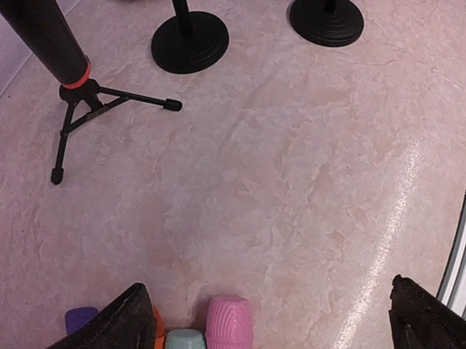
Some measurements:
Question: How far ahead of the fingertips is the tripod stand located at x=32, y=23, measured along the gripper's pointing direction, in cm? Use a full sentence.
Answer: For the fingertips to be even with the tripod stand located at x=32, y=23, the arm must advance 9.5 centimetres.

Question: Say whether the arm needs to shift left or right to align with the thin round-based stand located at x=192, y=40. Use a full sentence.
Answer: To reach the thin round-based stand located at x=192, y=40, the hand has to go left.

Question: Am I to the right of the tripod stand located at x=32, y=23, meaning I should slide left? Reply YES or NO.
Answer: YES

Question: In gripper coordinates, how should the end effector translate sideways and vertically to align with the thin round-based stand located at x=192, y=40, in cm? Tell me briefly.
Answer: Move 10.0 centimetres left and 6.2 centimetres up.

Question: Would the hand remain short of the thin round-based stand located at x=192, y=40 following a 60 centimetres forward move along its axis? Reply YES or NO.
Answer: NO

